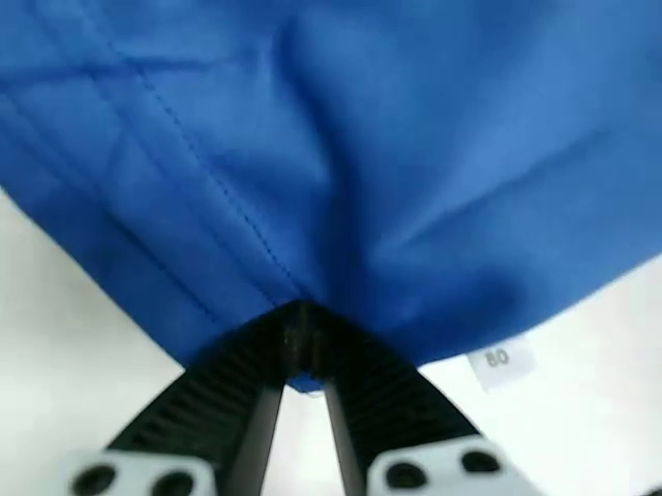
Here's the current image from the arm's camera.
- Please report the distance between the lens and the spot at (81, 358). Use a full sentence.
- The camera sees the spot at (81, 358) at a depth of 125 mm.
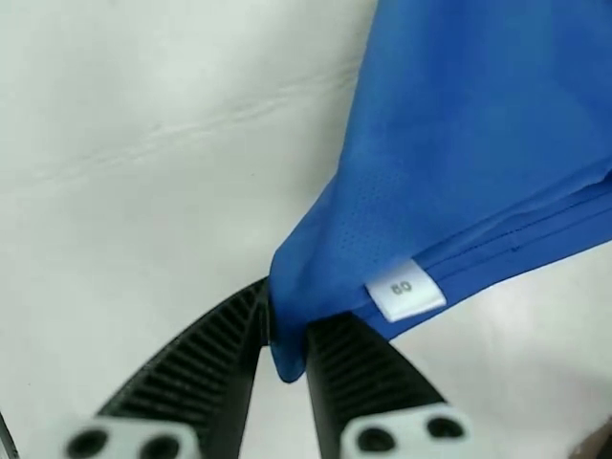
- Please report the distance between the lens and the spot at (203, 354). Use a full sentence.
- The camera sees the spot at (203, 354) at a depth of 98 mm.
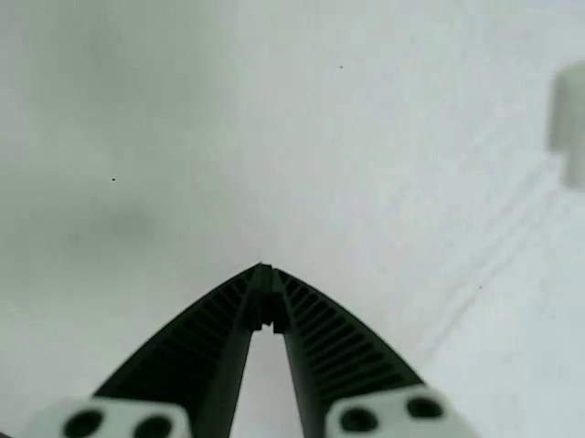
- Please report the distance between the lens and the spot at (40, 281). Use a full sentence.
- The camera sees the spot at (40, 281) at a depth of 191 mm.
